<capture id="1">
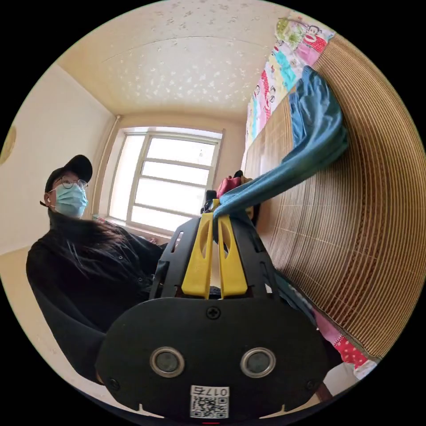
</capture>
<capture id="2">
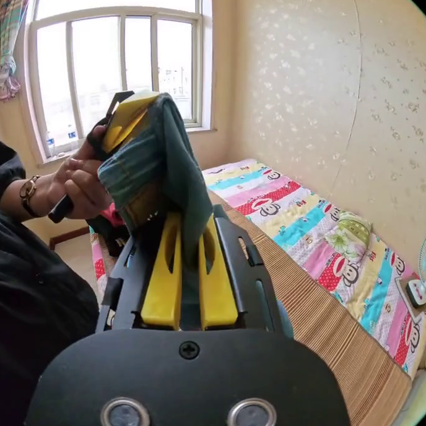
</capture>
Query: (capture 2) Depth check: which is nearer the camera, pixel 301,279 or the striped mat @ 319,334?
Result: The striped mat @ 319,334.
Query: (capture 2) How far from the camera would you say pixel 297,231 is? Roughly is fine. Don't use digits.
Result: One hundred eleven centimetres.
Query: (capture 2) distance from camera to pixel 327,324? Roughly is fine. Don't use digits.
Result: Sixty-one centimetres.
